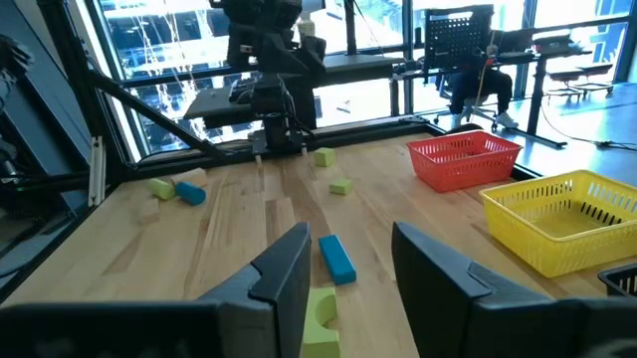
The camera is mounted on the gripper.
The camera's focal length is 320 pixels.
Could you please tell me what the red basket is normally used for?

Holding or storing items

I need the actual distance from point 593,92 to the blue bar @ 336,260, not the on-screen one. Reply in plain English.

The estimated distance from the blue bar @ 336,260 to point 593,92 is 472.2 cm.

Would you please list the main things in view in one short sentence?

There are blue and yellow-green blocks on a wooden table, red and yellow baskets, black gripper fingers, a black frame, and a person seated in the background.

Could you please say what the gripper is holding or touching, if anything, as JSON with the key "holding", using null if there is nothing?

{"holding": null}

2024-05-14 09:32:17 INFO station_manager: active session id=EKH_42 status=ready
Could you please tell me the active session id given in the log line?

The active session id is EKH_42.

